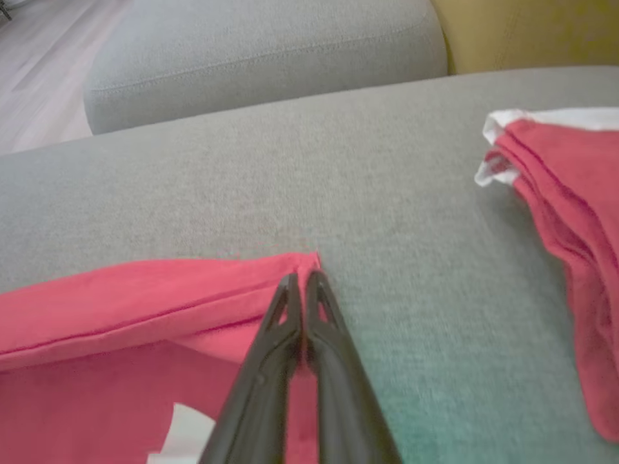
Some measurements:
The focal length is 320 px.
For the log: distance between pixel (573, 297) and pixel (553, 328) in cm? 2.6 cm
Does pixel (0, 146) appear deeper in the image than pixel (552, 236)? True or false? true
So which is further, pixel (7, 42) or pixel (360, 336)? pixel (7, 42)
